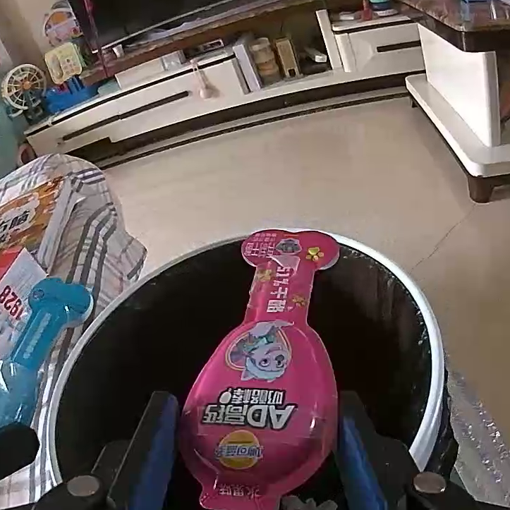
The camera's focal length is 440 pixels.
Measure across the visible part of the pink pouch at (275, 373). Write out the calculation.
Real size: about 3.8 cm
Edges: (199, 373), (334, 374)
Size in the image = sqrt((334 - 199)^2 + (374 - 373)^2) = 135 px
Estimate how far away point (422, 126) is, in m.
1.306
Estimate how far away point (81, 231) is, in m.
0.412
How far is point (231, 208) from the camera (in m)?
1.327
